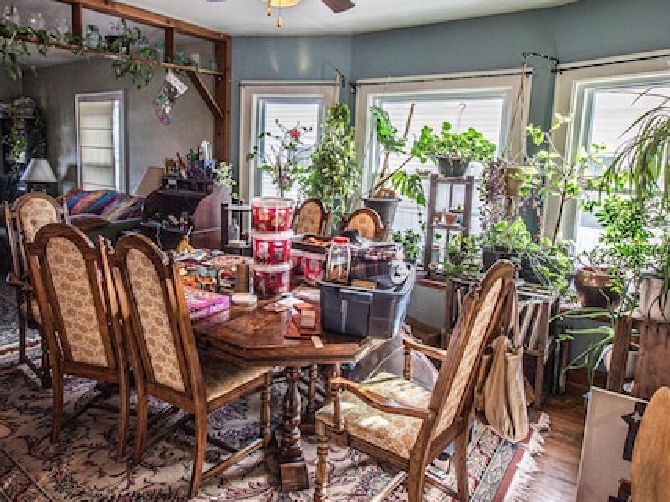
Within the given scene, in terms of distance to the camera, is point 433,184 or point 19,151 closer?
point 433,184

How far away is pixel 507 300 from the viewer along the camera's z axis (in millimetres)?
1835

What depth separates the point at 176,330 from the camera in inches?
72.8

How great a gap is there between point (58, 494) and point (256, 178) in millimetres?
3492

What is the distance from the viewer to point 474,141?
11.3ft

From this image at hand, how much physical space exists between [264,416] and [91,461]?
2.66ft

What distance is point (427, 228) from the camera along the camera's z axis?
12.0 feet

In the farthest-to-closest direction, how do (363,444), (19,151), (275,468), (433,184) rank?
1. (19,151)
2. (433,184)
3. (275,468)
4. (363,444)

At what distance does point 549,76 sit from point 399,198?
54.9 inches

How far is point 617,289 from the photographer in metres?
2.36

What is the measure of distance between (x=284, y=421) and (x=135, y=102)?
489 cm

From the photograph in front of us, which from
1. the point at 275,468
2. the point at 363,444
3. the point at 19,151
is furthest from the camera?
the point at 19,151

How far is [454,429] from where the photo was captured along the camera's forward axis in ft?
6.28

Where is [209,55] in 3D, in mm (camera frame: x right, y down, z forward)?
(-1337, -2078, 4980)

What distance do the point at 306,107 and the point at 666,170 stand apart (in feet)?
11.4

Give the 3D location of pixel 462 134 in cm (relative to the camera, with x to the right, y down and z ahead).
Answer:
(93, -86, 357)

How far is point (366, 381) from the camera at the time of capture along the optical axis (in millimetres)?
2211

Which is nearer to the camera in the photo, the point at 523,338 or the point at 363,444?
the point at 363,444

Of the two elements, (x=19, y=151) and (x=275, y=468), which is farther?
(x=19, y=151)

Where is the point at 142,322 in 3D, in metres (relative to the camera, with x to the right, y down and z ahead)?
(-0.80, 0.29, 1.97)

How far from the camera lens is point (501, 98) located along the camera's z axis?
372cm

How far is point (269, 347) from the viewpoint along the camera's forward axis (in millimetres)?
1819

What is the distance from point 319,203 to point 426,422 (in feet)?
7.61
